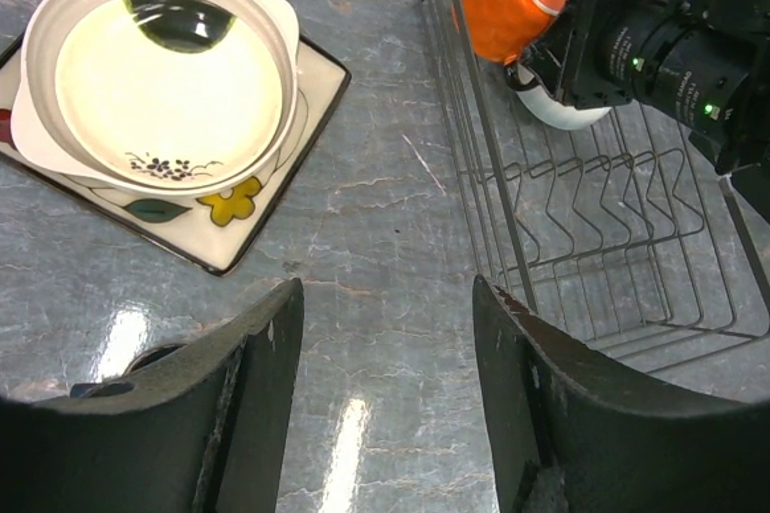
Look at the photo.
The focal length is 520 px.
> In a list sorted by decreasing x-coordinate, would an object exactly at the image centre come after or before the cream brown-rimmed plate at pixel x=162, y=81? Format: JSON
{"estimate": "before"}
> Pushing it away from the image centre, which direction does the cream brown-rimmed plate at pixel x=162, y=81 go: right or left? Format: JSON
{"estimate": "left"}
